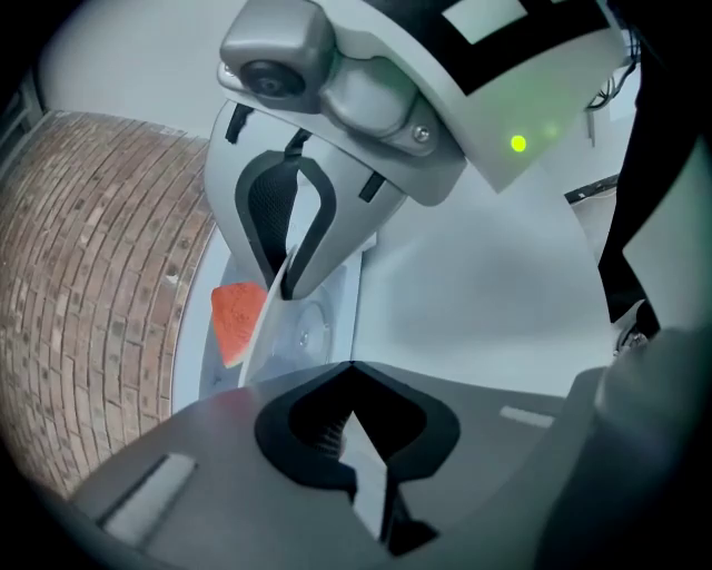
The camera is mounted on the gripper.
[INFO] lens-to-point at [392, 166] distance: 6.6 centimeters.
[INFO] the point at [248, 170] to the point at [342, 148] dist: 5.2 centimeters.
[INFO] the point at [342, 148] z-depth: 6.2 centimeters.
[INFO] larger camera distance the point at [468, 351] or the point at [248, 170]: The point at [468, 351].
[INFO] which farther the point at [375, 218] vs the point at [313, 150]: The point at [375, 218].
[INFO] distance from camera to the point at [464, 295]: 16.8 centimeters.
[INFO] the point at [464, 295] → the point at [468, 351] length: 6.1 centimeters.
